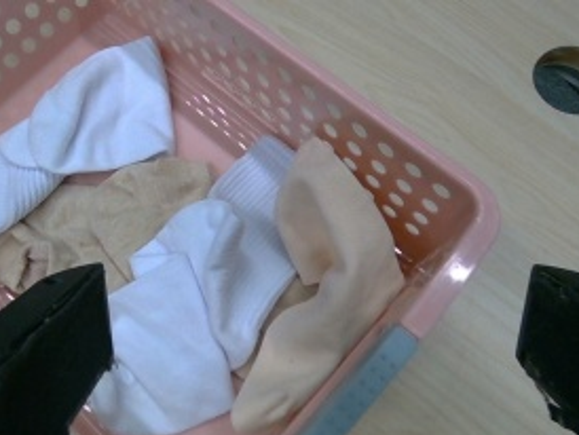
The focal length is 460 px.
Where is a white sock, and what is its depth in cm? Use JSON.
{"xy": [163, 391], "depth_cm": 23.5}
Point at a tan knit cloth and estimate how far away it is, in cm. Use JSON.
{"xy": [91, 224], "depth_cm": 25.4}
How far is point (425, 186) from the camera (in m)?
0.203
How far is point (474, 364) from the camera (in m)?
0.244
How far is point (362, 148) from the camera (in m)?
0.217
